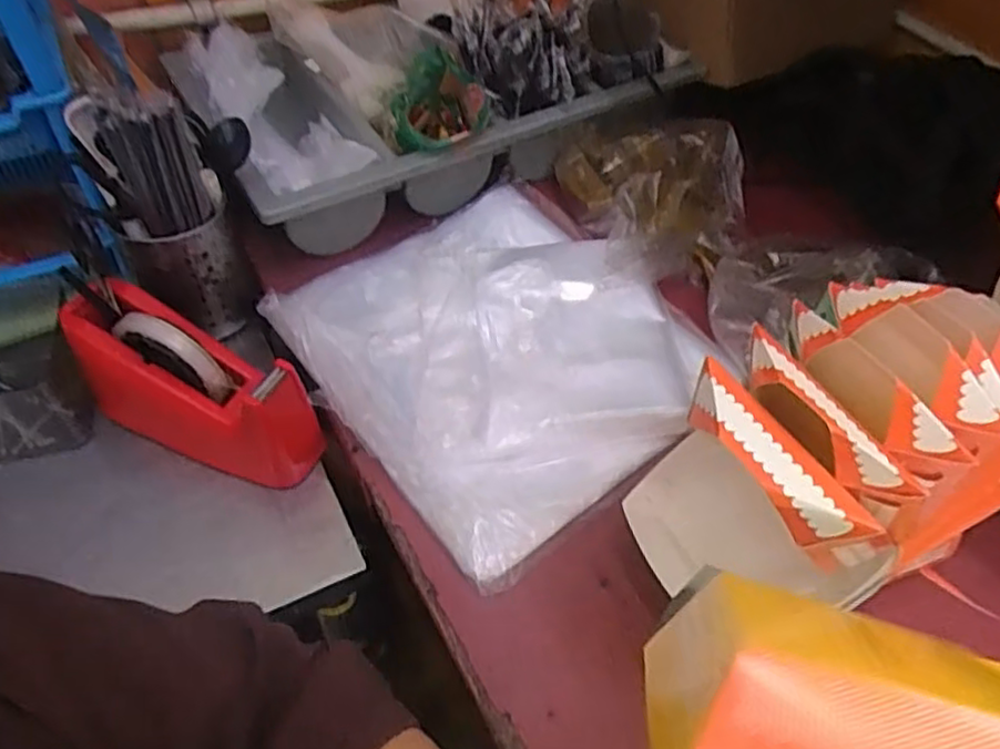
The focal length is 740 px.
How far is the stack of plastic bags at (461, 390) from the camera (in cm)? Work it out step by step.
Edges: (262, 299), (501, 586)
Actual span ~ 31.6 cm
Span in pixels = sqrt((501 - 262)**2 + (586 - 299)**2) = 373 px
Depth = focal length * actual span / span in pixels = 740 * 31.6 / 373 = 62.7 cm
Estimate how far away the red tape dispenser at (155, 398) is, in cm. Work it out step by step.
Edges: (57, 314), (324, 448)
Actual span ~ 23.2 cm
Span in pixels = sqrt((324 - 57)**2 + (448 - 314)**2) = 299 px
Depth = focal length * actual span / span in pixels = 740 * 23.2 / 299 = 57.4 cm
